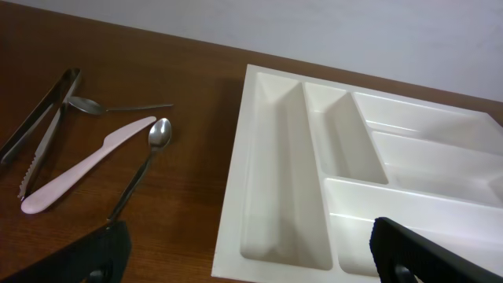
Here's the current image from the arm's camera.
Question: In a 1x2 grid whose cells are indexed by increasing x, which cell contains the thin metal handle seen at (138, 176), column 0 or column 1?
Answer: Column 0.

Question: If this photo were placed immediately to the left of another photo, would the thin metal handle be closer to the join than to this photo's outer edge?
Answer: No.

